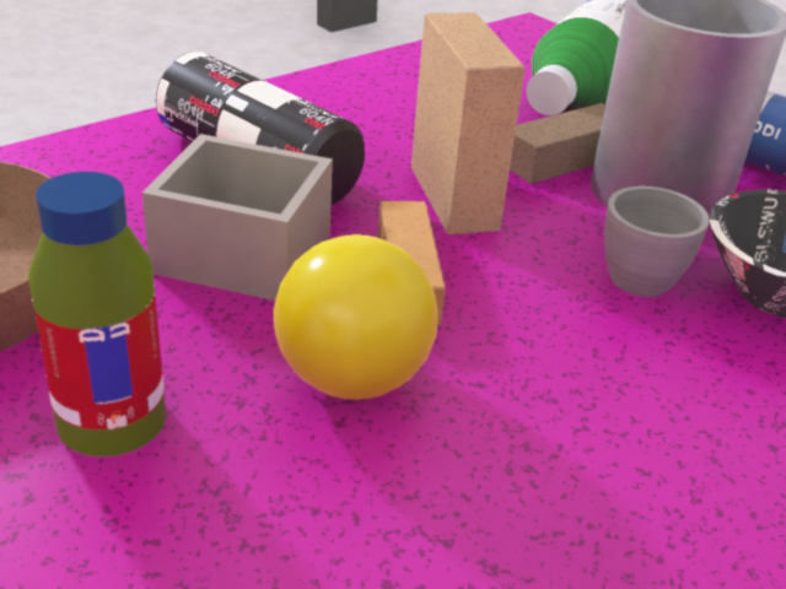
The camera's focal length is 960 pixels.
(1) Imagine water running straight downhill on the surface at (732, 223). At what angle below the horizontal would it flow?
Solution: 59°
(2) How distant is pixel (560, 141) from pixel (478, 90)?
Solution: 4.5 inches
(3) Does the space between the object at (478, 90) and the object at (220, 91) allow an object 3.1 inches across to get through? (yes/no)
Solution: no
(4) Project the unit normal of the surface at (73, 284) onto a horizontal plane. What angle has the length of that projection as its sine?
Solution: 67°
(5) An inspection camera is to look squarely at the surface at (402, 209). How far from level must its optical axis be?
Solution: 90°
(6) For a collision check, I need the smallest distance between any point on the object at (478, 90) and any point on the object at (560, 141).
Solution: 1.1 inches
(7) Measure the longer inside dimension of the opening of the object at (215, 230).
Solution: 2.5 inches
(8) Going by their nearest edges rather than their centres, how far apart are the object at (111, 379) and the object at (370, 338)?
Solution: 1.9 inches
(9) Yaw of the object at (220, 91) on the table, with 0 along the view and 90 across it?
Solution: 51°
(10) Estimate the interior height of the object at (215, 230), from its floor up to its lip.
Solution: 1.6 inches
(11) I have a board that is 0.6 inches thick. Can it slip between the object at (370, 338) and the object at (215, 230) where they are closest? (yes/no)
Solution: yes
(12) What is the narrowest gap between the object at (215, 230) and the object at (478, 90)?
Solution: 2.6 inches
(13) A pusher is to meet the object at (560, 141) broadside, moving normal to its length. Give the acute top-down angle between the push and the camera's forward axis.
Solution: 34°
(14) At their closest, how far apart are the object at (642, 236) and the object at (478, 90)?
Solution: 2.3 inches
